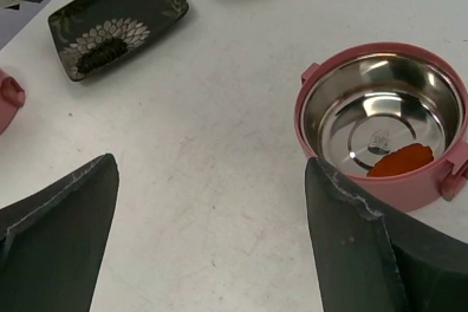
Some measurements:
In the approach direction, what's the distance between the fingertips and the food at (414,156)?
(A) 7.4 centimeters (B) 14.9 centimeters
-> (B)
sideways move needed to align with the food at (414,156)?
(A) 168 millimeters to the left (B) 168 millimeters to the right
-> (B)
